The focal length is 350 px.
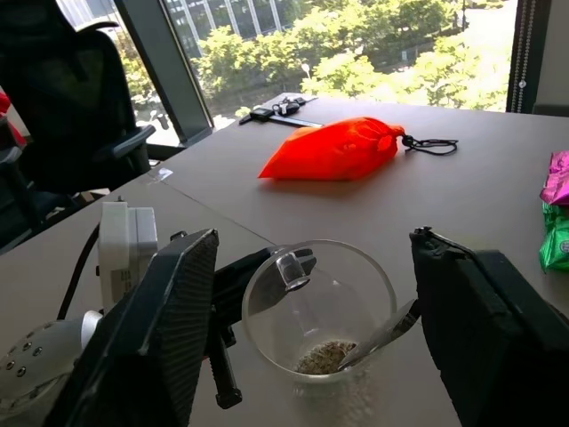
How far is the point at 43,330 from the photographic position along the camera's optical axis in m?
0.214

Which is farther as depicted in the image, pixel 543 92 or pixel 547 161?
pixel 543 92

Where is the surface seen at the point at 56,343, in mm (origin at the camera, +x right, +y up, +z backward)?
(-132, -71, -203)

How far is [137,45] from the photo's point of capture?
1.079 metres

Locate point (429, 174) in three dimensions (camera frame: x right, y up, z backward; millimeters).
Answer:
(183, 57, -451)

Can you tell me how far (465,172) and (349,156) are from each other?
0.141 metres

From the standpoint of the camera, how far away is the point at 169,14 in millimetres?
1194

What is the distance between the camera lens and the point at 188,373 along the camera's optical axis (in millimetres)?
71

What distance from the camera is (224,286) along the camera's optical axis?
0.208 metres

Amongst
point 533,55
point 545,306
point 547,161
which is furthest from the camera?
point 533,55

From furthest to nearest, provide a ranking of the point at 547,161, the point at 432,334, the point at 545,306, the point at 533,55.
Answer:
the point at 533,55 → the point at 547,161 → the point at 432,334 → the point at 545,306

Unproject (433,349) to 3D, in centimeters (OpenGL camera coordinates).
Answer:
(3.5, -3.0, -8.4)

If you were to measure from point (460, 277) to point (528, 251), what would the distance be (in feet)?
1.034

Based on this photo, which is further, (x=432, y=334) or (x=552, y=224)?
(x=552, y=224)

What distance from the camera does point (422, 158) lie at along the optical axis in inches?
18.95

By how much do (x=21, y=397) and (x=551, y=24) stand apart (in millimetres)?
784

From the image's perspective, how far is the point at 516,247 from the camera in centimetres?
33.1

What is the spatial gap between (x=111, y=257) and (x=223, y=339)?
0.272 ft

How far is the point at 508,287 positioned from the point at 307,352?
224 mm

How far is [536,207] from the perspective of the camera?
0.362 m

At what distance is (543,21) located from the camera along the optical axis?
21.92 inches

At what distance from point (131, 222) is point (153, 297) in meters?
0.130

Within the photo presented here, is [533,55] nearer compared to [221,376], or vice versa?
[221,376]
